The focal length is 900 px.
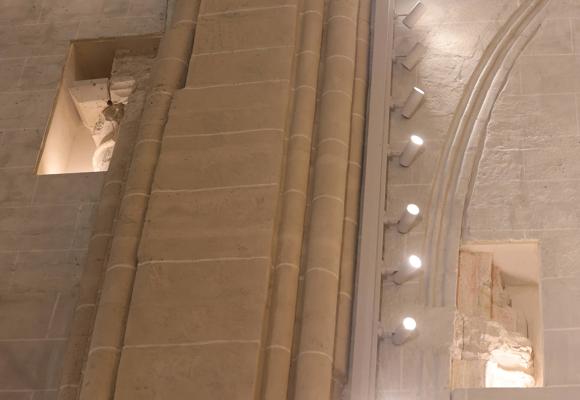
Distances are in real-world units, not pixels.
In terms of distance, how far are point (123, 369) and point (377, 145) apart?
85.0 inches

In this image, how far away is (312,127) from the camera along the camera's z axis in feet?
18.8

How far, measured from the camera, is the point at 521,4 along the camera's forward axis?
6465 millimetres

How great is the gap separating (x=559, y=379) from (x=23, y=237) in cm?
354

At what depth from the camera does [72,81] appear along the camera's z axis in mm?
7215

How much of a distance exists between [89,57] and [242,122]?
222cm

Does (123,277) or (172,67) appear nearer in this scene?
(123,277)

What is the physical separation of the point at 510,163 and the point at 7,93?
151 inches

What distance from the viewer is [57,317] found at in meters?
5.63

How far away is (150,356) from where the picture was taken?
486cm

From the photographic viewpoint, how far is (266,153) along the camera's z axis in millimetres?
5500

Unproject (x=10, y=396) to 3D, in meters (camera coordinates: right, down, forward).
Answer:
(-1.66, 1.17, 5.36)

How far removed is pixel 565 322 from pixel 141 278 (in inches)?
94.1

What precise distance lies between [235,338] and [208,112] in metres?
1.67

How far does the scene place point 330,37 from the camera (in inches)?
245

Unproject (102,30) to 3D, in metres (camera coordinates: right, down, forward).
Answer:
(-1.51, -1.37, 7.26)

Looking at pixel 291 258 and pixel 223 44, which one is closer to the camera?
pixel 291 258

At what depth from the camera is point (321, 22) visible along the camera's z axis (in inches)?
249

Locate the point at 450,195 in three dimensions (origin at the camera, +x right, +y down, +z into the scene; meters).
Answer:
(0.99, -0.03, 5.55)

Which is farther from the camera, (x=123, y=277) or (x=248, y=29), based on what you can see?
(x=248, y=29)

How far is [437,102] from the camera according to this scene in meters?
6.04
